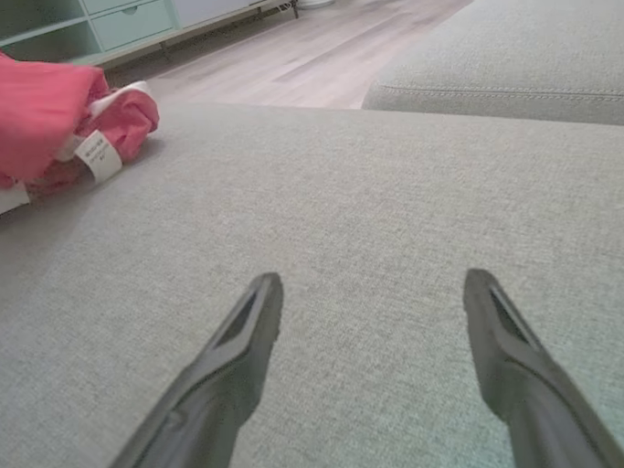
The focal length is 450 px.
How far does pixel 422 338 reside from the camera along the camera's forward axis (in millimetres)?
149

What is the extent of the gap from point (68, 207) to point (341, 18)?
2831 mm

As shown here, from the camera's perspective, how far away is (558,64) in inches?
17.62

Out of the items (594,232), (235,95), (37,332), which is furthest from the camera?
(235,95)

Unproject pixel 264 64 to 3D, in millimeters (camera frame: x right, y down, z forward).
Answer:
(-213, -783, 2143)

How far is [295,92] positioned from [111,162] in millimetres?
1447

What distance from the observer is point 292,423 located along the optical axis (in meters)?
0.137

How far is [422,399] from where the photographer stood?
0.431 feet

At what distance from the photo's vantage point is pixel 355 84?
1.675 meters

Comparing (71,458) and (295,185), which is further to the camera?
(295,185)

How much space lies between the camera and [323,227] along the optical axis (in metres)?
0.220

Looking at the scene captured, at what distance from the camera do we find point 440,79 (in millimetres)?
511

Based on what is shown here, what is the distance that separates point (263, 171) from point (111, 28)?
2.208 m

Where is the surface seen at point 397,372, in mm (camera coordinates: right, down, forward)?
(28, 45, 141)

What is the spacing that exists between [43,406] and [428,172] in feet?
0.670

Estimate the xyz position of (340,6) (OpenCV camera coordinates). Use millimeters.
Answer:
(201, -1571, 3148)

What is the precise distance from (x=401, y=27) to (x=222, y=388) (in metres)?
2.532

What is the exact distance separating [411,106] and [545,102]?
149 mm

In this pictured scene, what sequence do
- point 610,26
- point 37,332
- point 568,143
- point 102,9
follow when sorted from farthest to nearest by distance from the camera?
1. point 102,9
2. point 610,26
3. point 568,143
4. point 37,332

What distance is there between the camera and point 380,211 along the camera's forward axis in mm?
220

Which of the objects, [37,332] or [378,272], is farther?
[37,332]

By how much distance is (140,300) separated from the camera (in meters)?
0.209

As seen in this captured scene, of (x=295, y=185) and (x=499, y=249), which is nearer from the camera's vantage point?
(x=499, y=249)
